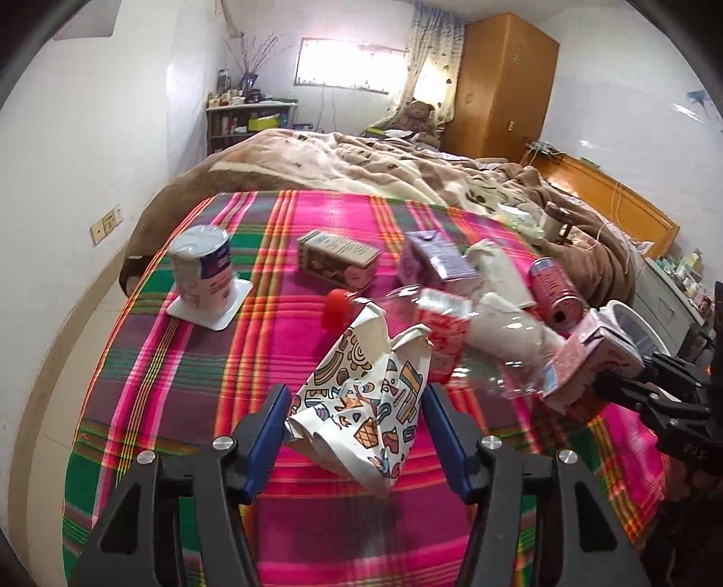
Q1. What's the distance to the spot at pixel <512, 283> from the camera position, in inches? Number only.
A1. 9

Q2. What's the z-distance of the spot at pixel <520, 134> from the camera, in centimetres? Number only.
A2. 158

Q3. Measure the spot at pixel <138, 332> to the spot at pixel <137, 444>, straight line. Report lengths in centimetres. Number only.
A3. 10

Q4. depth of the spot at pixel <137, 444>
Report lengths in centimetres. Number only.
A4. 11

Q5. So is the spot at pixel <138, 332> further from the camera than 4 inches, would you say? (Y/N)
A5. Y

